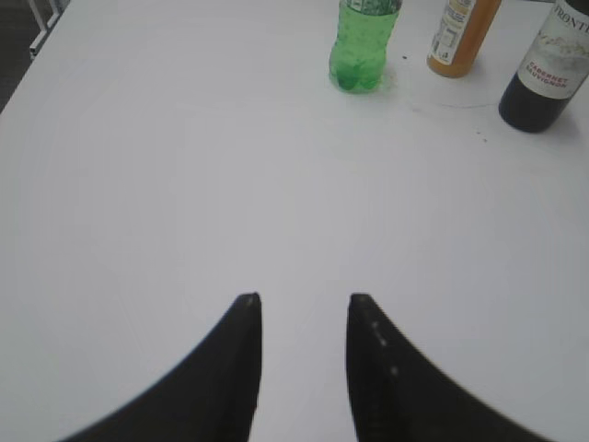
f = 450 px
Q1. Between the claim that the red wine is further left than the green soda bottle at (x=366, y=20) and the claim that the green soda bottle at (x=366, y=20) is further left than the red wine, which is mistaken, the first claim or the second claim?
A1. The first claim

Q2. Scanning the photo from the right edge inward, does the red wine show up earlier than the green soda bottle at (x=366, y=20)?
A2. Yes

